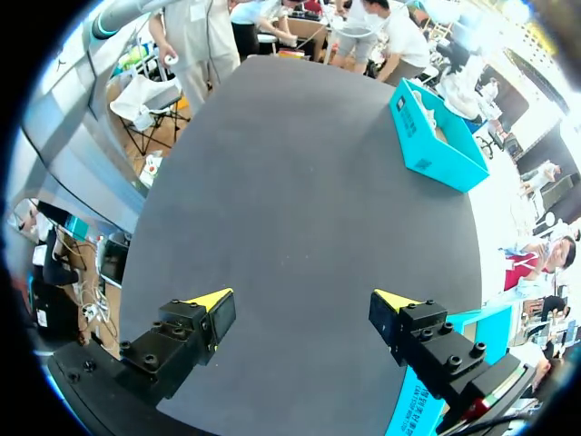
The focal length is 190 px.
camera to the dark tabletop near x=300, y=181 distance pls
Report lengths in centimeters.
40.7

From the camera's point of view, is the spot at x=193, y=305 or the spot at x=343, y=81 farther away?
spot at x=343, y=81

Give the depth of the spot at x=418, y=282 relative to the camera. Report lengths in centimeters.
36.6

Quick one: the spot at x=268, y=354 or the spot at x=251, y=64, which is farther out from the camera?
spot at x=251, y=64

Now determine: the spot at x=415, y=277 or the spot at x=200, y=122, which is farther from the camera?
spot at x=200, y=122

